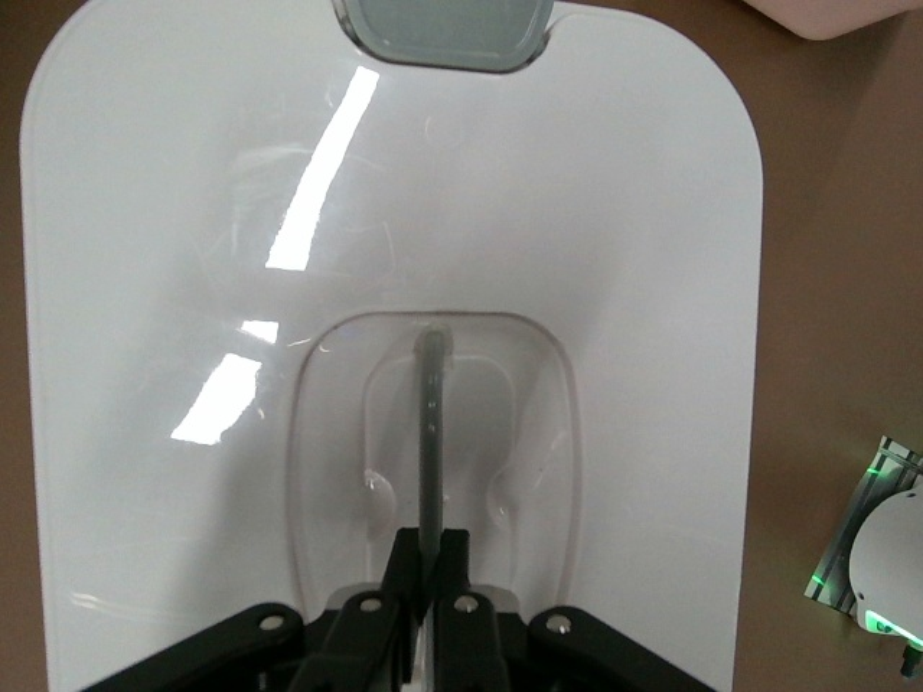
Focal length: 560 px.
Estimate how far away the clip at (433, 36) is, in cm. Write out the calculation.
Real size ≈ 6.3 cm
Edges: (348, 36), (545, 36)
Size in pixels = 545 − 348 = 197 px
Depth = focal length × real size ÷ size in pixels = 560 × 6.3 ÷ 197 = 17.9 cm
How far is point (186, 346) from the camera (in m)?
0.177
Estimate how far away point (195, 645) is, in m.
0.102
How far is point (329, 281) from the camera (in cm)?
18.4
